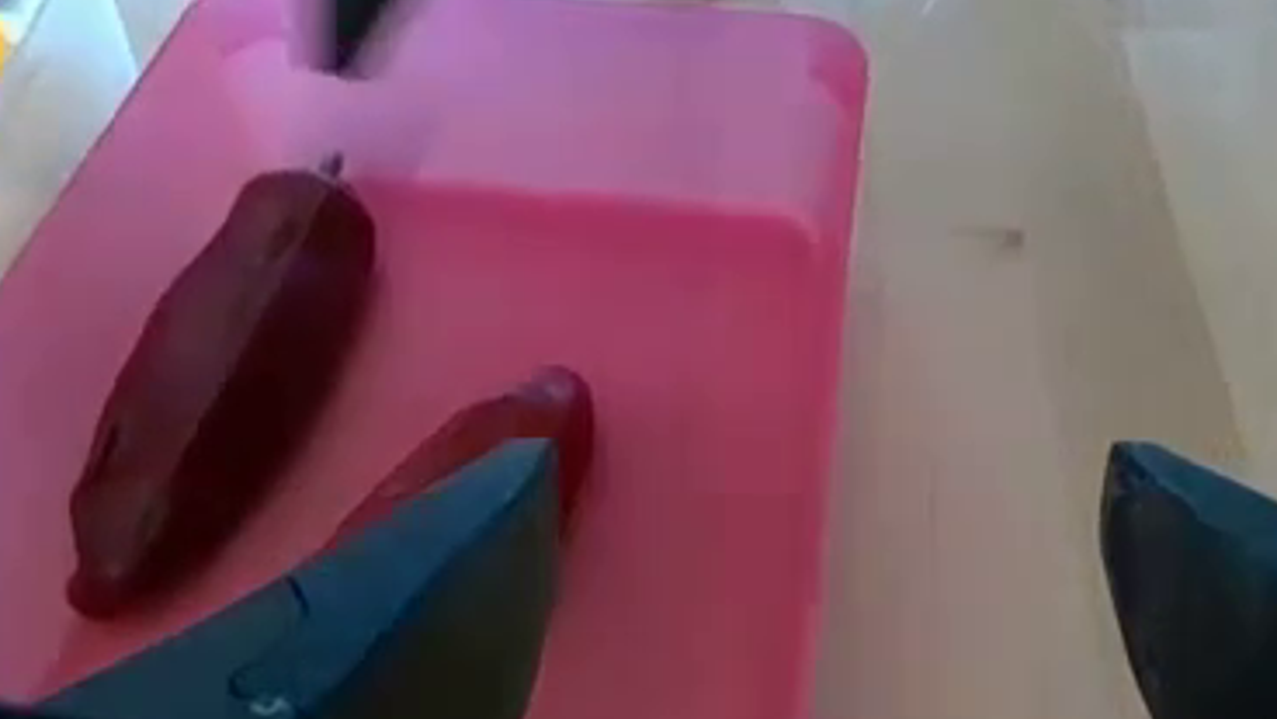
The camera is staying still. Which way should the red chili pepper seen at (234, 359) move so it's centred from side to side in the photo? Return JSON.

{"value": "right"}

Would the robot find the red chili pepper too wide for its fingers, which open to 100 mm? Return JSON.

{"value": false}

